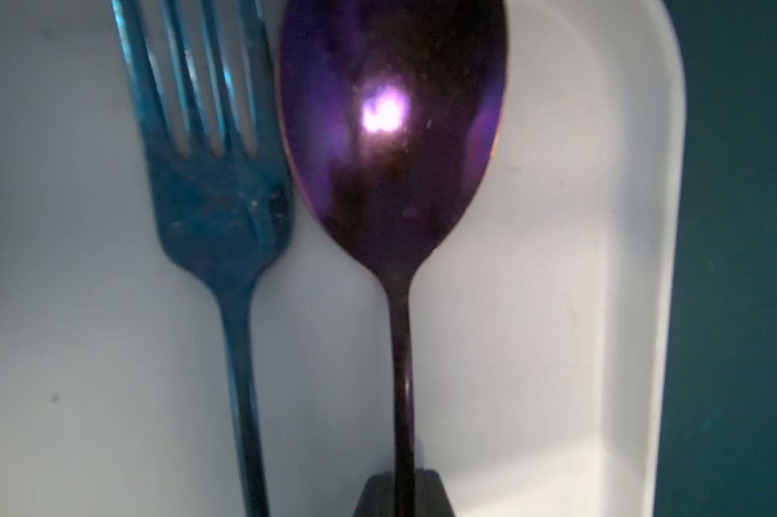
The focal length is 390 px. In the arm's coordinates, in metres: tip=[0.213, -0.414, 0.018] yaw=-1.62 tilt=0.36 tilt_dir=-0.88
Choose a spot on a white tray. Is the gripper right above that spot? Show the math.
White tray: pixel (60, 458)
Spot straight below the gripper: (403, 464)
Error right in the picture ≈ -0.071 m
Error up in the picture ≈ 0.016 m
Picture right, in the arm's axes = (cos(yaw), sin(yaw)) = (cos(-1.62), sin(-1.62)) = (-0.049, -0.999)
Picture up, in the arm's axes = (-sin(yaw), cos(yaw)) = (0.999, -0.049)
Move = error right × picture right + error up × picture up = -0.071 × (-0.049, -0.999) + 0.016 × (0.999, -0.049) = (0.019, 0.070) m
Goal = tip + move = (0.213, -0.414) + (0.019, 0.070) = (0.232, -0.344) m
Distance to move = √(0.019² + 0.070²) = 0.073 m
Lined up (within 0.02 m)? 0.073 ≥ 0.02, so no
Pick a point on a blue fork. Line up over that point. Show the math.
Blue fork: pixel (222, 194)
Spot straight below the gripper: (403, 464)
Error right in the picture ≈ -0.034 m
Error up in the picture ≈ 0.064 m
Picture right, in the arm's axes = (cos(yaw), sin(yaw)) = (cos(-1.62), sin(-1.62)) = (-0.049, -0.999)
Picture up, in the arm's axes = (-sin(yaw), cos(yaw)) = (0.999, -0.049)
Move = error right × picture right + error up × picture up = -0.034 × (-0.049, -0.999) + 0.064 × (0.999, -0.049) = (0.066, 0.031) m
Goal = tip + move = (0.213, -0.414) + (0.066, 0.031) = (0.279, -0.383) m
Distance to move = √(0.066² + 0.031²) = 0.073 m
Lined up before moving (within 0.02 m)? 0.073 ≥ 0.02, so no
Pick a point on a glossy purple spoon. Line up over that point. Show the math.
Glossy purple spoon: pixel (395, 31)
Spot straight below the gripper: (403, 464)
Error right in the picture ≈ -0.003 m
Error up in the picture ≈ 0.090 m
Picture right, in the arm's axes = (cos(yaw), sin(yaw)) = (cos(-1.62), sin(-1.62)) = (-0.049, -0.999)
Picture up, in the arm's axes = (-sin(yaw), cos(yaw)) = (0.999, -0.049)
Move = error right × picture right + error up × picture up = -0.003 × (-0.049, -0.999) + 0.090 × (0.999, -0.049) = (0.090, -0.001) m
Goal = tip + move = (0.213, -0.414) + (0.090, -0.001) = (0.303, -0.415) m
Distance to move = √(0.090² + (-0.001)²) = 0.090 m
Lined up before moving (within 0.02 m)? 0.090 ≥ 0.02, so no
